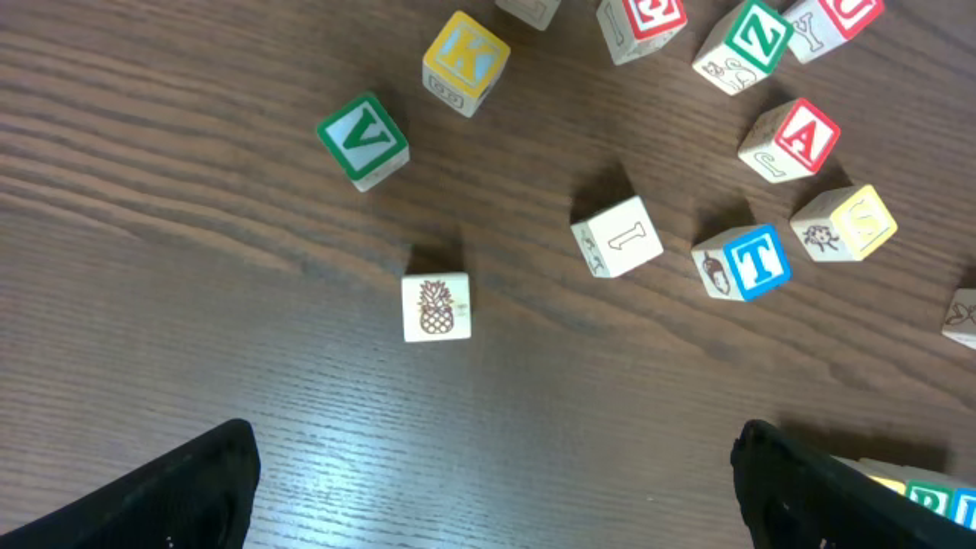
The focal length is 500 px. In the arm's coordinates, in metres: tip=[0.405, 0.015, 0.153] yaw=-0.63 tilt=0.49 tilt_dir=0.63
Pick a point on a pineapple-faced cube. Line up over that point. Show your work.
Pineapple-faced cube: at (438, 307)
Going straight down, the gripper lands at: (437, 344)
Gap right in the picture ~ -0.002 m
Gap up in the picture ~ 0.021 m
Picture right, in the arm's axes = (cos(yaw), sin(yaw)) = (cos(-0.63), sin(-0.63)) = (0.808, -0.589)
Picture up, in the arm's axes = (-sin(yaw), cos(yaw)) = (0.589, 0.808)
Move = gap right * picture right + gap up * picture up = -0.002 * (0.808, -0.589) + 0.021 * (0.589, 0.808) = (0.011, 0.018) m
New position = tip + move = (0.405, 0.015) + (0.011, 0.018) = (0.416, 0.033) m
Distance to move = sqrt(0.011**2 + 0.018**2) = 0.021 m
Lined up to begin with (within 0.02 m)? 0.021 >= 0.02, so no
